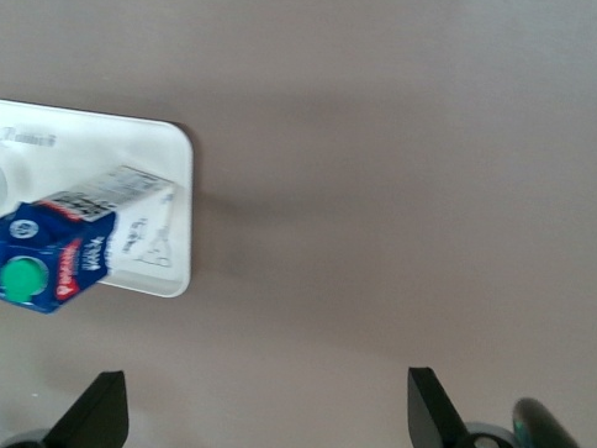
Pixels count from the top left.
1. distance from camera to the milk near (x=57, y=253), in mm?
397 millimeters.
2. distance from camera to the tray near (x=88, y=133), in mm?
563 millimeters.
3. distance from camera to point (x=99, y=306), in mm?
651 millimeters.
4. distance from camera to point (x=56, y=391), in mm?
729 millimeters.
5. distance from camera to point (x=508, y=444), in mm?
106 millimeters.
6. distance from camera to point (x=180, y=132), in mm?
528 millimeters.
